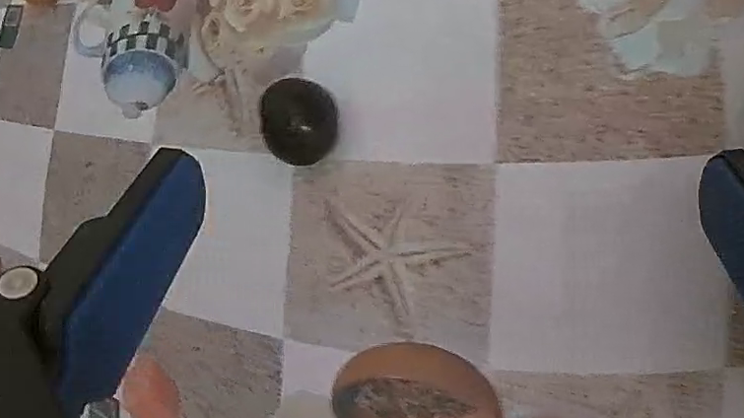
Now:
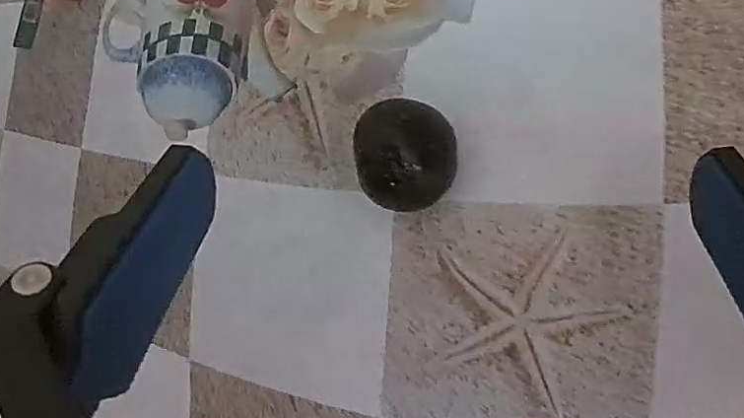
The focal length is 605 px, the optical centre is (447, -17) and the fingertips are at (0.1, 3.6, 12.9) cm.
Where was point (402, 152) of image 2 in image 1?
[292, 114]
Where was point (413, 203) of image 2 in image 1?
[306, 159]
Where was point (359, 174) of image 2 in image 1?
[267, 138]
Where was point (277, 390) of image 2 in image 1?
[203, 320]
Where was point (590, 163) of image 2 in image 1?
[439, 130]
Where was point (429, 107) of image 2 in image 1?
[317, 85]
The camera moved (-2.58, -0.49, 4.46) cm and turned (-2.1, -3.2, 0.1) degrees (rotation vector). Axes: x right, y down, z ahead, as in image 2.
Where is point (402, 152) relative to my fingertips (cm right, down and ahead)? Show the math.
Match in image 1: (292, 114)
Lens distortion: too large to triangulate
Depth ≈ 12.9 cm
Right of the camera = (x - centre x) · depth / focal length = (402 - 447) · 12.9 / 605 = -1.0 cm
Down from the camera = (y - centre y) · depth / focal length = (152 - (-17)) · 12.9 / 605 = 3.6 cm
Offset = (right, down, depth) - fingertips = (-1.0, 3.6, 12.9) - (0.1, 3.6, 12.9) = (-1.1, 0.0, 0.0) cm
Between the fingers? yes
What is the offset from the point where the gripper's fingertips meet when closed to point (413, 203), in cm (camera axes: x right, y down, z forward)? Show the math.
Match in image 1: (306, 159)
Lens distortion: too large to triangulate
Depth ≈ 13.3 cm
Right of the camera ≈ -0.8 cm
Down from the camera ≈ 5.1 cm
Offset = (right, down, depth) - fingertips = (-0.8, 5.1, 13.3) - (0.1, 3.6, 12.9) = (-0.9, 1.5, 0.4) cm
Between the fingers? maybe
